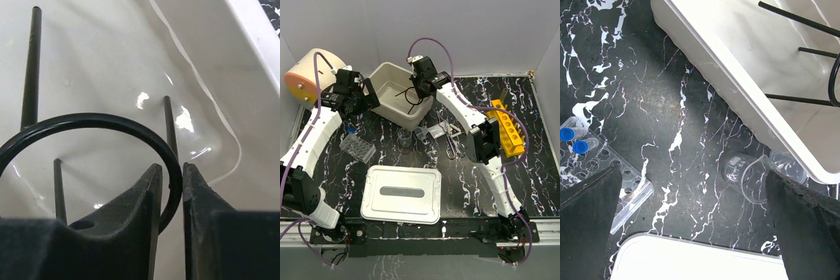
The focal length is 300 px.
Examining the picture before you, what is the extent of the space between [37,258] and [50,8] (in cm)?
24.9

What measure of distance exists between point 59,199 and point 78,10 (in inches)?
6.16

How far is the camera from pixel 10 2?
25.1cm

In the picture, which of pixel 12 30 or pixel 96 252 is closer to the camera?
pixel 96 252

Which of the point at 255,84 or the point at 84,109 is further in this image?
the point at 84,109

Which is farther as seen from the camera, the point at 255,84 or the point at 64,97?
the point at 64,97

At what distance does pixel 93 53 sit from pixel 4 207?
0.143 m

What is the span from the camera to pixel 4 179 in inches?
10.34

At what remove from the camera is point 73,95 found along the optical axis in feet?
0.842

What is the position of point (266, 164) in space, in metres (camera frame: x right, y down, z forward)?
(0.074, 0.014, 0.167)

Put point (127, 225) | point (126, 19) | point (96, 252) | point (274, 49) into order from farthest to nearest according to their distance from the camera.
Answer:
point (126, 19) → point (274, 49) → point (127, 225) → point (96, 252)

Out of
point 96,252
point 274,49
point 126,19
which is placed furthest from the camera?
point 126,19

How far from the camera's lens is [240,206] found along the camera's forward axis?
173 millimetres

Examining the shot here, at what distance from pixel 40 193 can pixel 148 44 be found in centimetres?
15.4

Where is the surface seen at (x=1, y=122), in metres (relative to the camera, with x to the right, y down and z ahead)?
(-0.112, -0.015, 0.263)

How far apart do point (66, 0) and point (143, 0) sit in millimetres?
62

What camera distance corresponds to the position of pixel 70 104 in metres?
0.257

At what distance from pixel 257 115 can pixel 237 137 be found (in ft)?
0.216

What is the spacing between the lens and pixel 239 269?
0.103ft

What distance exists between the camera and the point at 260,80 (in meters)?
0.119

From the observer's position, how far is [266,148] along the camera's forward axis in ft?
0.522

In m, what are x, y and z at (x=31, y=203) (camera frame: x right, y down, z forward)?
(-0.089, 0.053, 0.267)

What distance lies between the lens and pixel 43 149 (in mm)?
263
